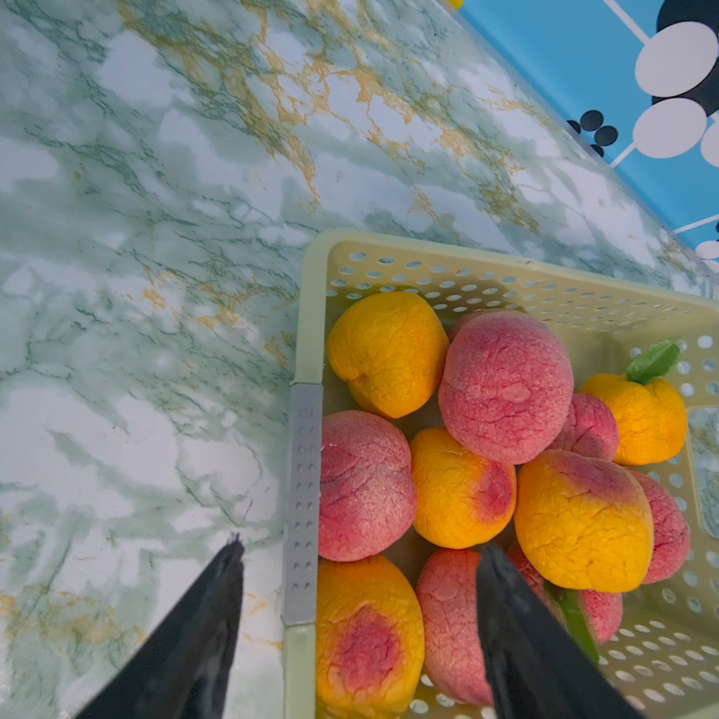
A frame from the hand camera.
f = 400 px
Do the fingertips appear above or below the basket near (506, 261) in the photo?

below

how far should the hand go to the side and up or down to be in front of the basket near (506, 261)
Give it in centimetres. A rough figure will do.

right 8, up 2

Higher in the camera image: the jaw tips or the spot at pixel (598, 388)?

the spot at pixel (598, 388)

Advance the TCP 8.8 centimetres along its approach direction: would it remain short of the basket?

yep

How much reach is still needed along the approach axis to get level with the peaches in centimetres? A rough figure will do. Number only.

8

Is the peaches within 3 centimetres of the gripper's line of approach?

nope

